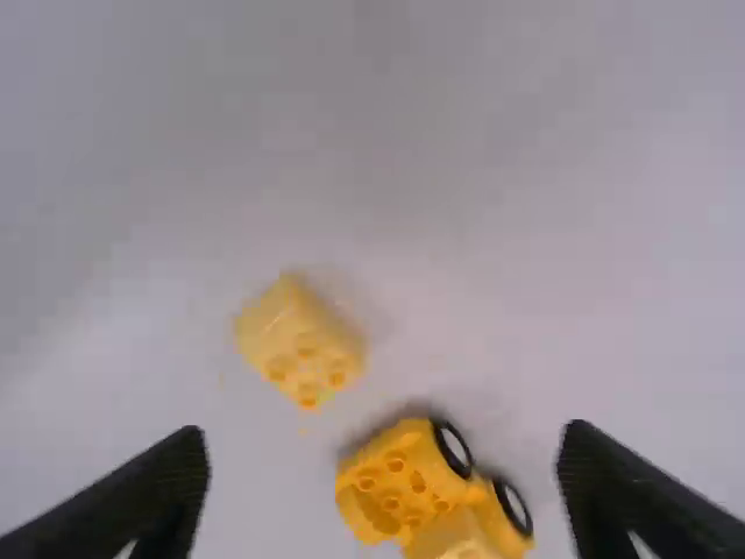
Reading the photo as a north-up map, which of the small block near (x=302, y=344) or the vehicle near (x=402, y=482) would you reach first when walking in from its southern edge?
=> the vehicle
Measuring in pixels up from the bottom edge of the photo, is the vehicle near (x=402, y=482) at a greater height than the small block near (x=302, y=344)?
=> no
